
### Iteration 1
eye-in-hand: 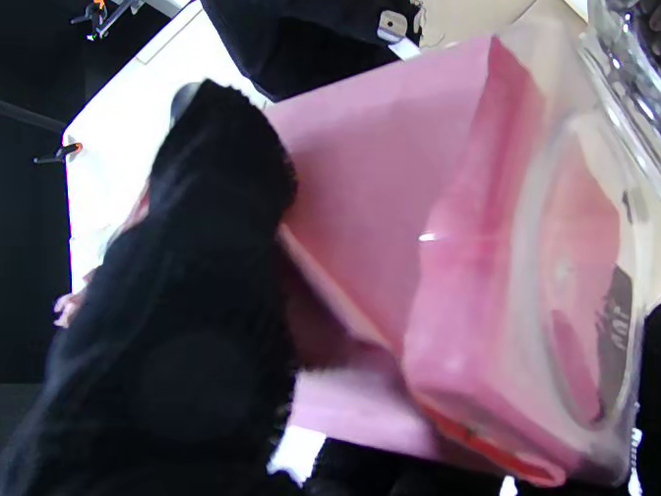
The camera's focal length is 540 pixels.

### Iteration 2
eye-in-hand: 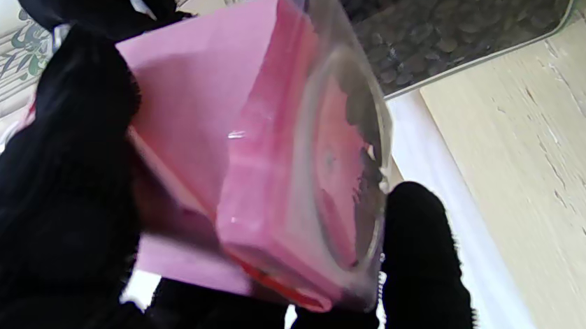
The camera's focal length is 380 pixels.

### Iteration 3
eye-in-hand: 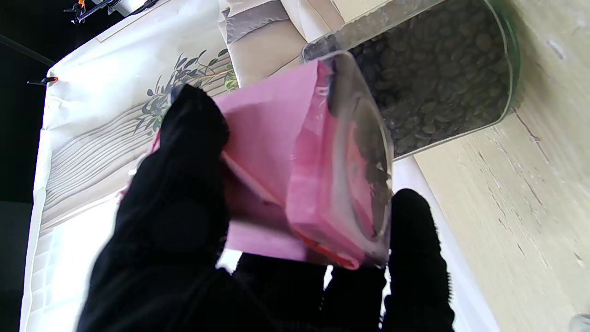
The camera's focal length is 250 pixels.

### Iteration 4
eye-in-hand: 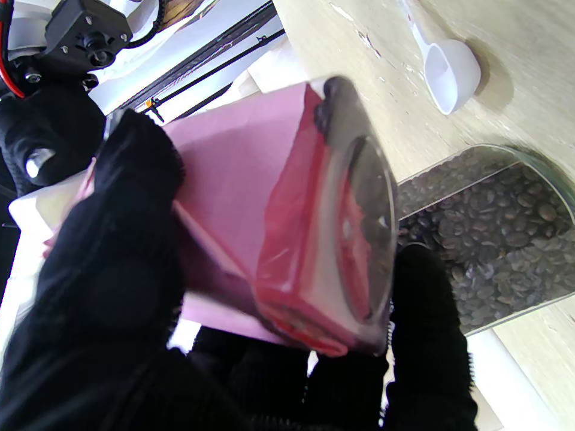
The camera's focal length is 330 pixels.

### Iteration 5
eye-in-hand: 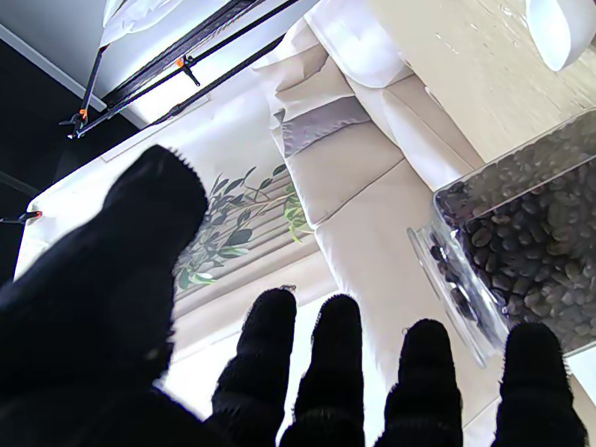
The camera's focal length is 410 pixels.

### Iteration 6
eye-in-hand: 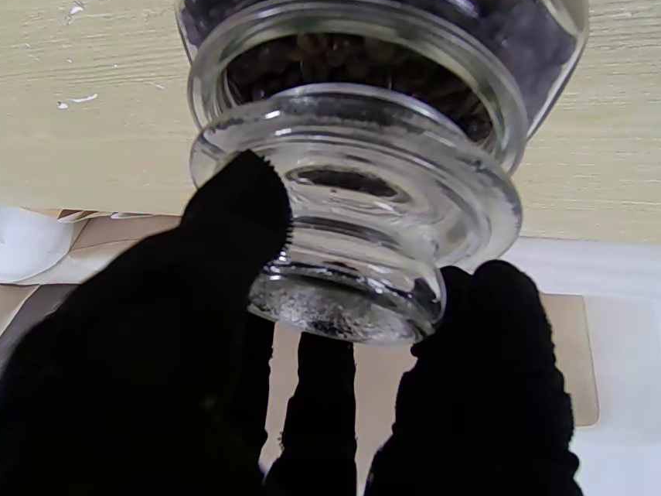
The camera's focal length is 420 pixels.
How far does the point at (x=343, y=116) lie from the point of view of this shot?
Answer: 0.10m, roughly.
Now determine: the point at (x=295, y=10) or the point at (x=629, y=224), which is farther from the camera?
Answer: The point at (x=629, y=224) is further.
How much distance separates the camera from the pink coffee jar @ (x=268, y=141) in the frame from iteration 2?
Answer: 0.07m or so.
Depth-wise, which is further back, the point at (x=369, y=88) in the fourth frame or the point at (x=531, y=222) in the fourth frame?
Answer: The point at (x=369, y=88) in the fourth frame sits farther back.
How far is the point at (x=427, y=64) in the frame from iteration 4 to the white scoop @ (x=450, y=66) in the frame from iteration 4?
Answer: It's about 0.03m.
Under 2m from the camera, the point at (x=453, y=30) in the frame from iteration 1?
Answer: Yes
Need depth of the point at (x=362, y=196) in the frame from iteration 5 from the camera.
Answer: It's about 0.72m away.
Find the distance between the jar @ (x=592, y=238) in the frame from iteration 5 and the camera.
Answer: Looks like 0.19m.
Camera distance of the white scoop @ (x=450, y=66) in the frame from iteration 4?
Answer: Estimated at 0.22m.
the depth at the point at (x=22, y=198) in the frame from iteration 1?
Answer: About 2.79m.
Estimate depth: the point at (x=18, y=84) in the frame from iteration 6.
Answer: It's roughly 0.38m from the lens.
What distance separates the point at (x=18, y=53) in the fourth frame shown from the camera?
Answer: Depth: 0.19m.
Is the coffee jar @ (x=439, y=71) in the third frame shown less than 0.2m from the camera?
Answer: Yes
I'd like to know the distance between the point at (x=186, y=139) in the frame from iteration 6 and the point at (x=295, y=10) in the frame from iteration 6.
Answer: That's roughly 0.34m.
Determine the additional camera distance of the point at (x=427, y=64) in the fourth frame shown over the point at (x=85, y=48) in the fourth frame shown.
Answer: Depth difference is 0.05m.
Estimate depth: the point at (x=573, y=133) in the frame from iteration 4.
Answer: Roughly 0.19m from the viewpoint.
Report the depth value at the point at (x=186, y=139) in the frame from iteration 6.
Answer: About 0.41m from the camera.
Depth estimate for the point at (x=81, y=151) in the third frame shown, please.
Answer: Approximately 0.84m.
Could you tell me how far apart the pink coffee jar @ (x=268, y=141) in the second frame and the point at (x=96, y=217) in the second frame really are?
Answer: Somewhere around 0.03m.
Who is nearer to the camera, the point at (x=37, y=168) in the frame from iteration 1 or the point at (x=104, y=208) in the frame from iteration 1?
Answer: Going with the point at (x=104, y=208) in the frame from iteration 1.
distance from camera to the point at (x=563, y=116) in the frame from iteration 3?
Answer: 0.14m from the camera.
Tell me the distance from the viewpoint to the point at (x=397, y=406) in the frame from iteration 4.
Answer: The point at (x=397, y=406) in the frame from iteration 4 sits about 0.10m away.
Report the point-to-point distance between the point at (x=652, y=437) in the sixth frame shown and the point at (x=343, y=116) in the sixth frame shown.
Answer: It comes to 0.36m.
